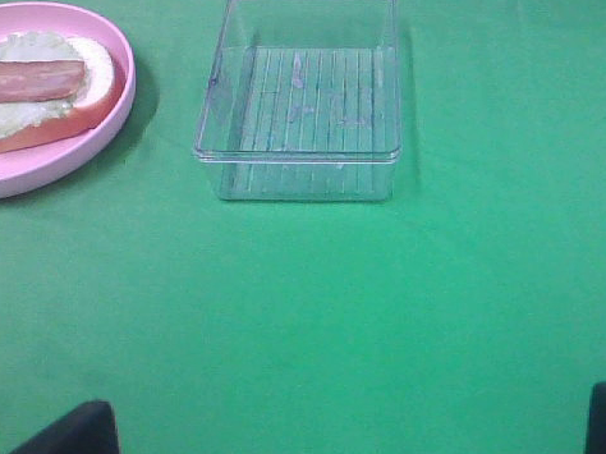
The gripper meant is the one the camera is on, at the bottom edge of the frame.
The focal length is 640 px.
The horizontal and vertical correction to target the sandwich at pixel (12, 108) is 9 inches to the left and 1 inch up.
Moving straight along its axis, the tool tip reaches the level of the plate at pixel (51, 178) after 13 inches.
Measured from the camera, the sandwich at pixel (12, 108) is 18 inches away.
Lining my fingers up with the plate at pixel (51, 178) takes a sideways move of 8 inches to the left.
